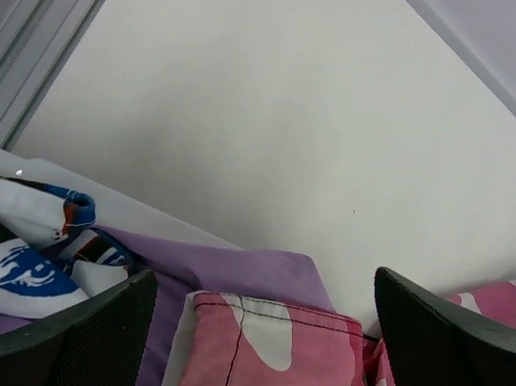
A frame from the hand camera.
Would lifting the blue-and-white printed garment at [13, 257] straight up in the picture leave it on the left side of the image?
Yes
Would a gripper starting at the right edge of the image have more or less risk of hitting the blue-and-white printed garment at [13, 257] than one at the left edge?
Less
